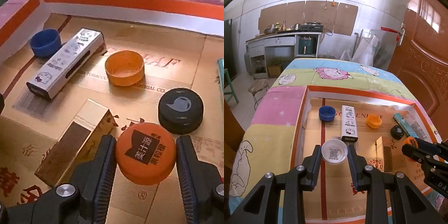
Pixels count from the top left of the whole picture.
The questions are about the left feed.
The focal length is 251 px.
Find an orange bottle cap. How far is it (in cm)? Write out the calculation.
Position in the image: (145, 152)
Edge pixels: (140, 185), (150, 122)
Size in the image = sqrt((150 - 140)^2 + (185 - 122)^2) = 64 px
Physical size ≈ 3.1 cm
Depth = focal length * physical size / size in the image = 251 * 3.1 / 64 = 12.2 cm
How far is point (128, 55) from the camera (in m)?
0.20
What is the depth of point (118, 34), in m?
0.23
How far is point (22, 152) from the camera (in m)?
0.16
